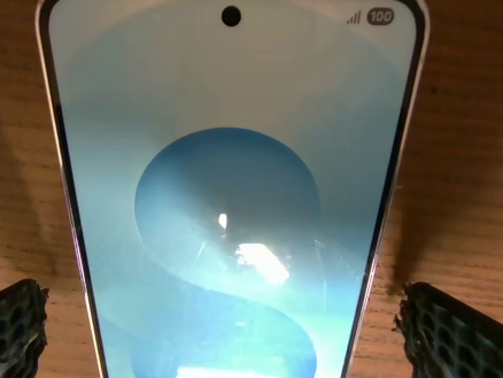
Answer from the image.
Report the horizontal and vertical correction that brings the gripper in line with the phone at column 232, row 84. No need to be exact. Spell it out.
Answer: zero inches to the right, two inches up
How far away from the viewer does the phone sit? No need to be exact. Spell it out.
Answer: three inches
